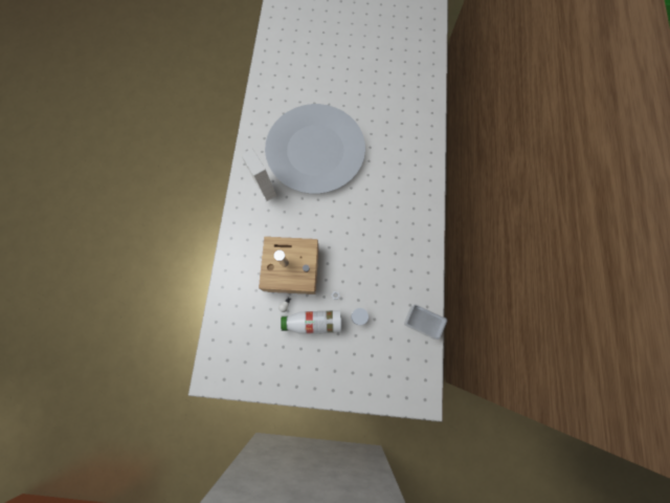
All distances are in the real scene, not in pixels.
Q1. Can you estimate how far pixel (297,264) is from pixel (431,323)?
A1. 12.1 inches

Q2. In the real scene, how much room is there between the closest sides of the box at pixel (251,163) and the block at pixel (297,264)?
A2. 3.9 inches

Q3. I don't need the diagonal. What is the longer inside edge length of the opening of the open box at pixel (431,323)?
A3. 2.7 inches

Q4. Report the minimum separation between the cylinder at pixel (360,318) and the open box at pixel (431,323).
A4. 3.1 inches

